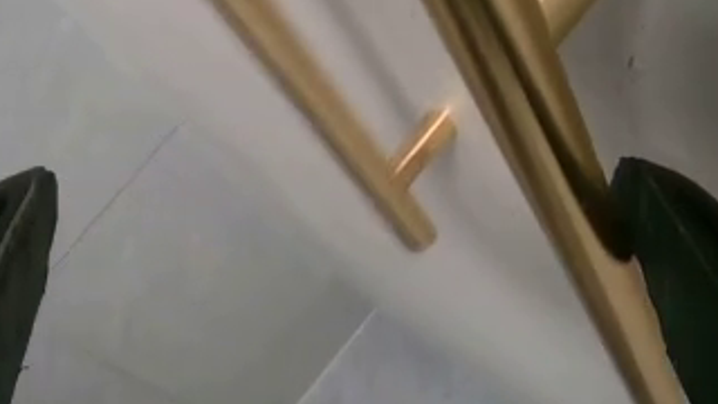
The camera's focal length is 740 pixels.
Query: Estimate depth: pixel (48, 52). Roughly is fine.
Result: 51 cm or so.
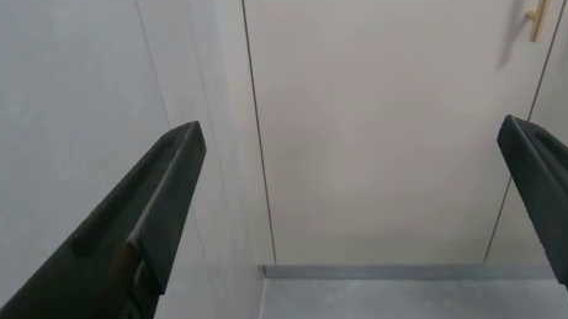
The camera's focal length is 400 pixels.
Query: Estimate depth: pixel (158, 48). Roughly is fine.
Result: 33 cm or so.
